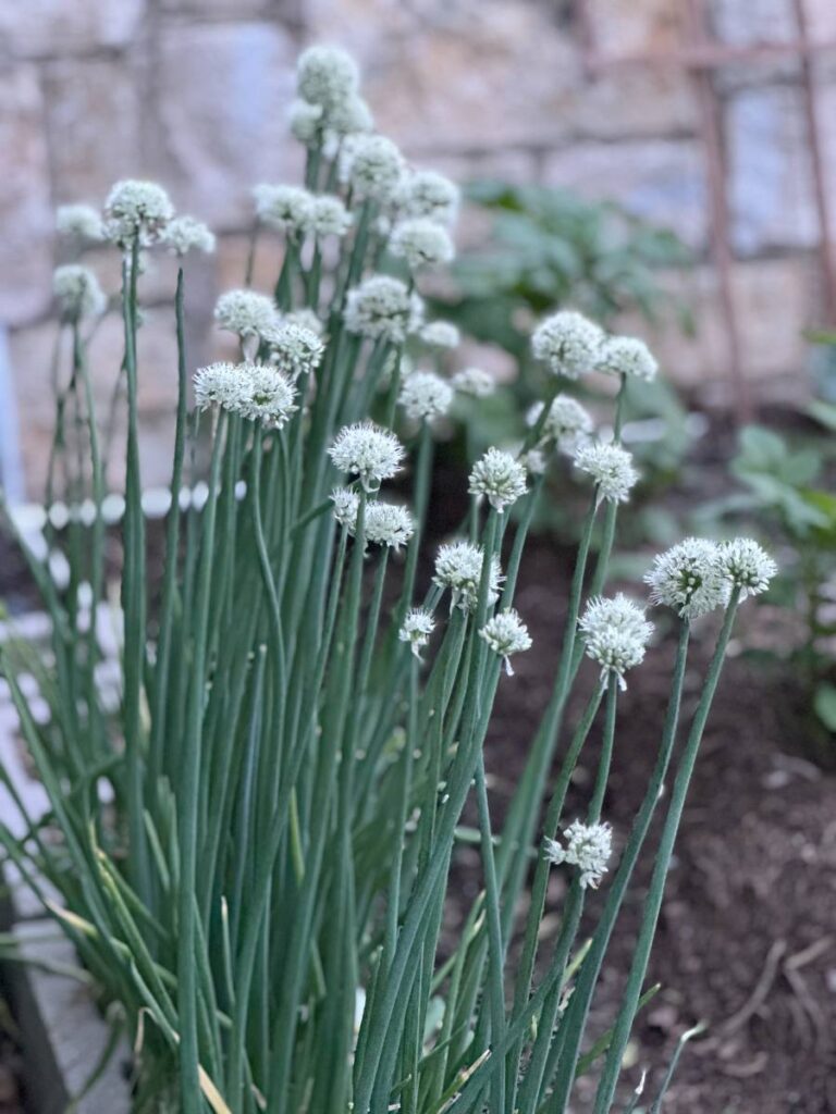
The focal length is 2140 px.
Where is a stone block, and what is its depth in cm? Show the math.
Position in the image: (225, 116)
Edges: (221, 227), (230, 25)
Size in pixels = √((230 - 221)² + (227 - 25)²) = 202 px
Physical size ≈ 27.6 cm
Depth = focal length · physical size / size in pixels = 2140 · 27.6 / 202 = 292.4 cm
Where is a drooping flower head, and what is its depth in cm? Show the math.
Position in the image: (614, 635)
Edges: (610, 599), (622, 688)
Size in pixels = √((622 - 610)² + (688 - 599)²) = 90 px
Physical size ≈ 4.4 cm
Depth = focal length · physical size / size in pixels = 2140 · 4.4 / 90 = 104.6 cm
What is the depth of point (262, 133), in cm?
294.2
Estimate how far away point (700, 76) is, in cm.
324.4
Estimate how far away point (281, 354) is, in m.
1.239
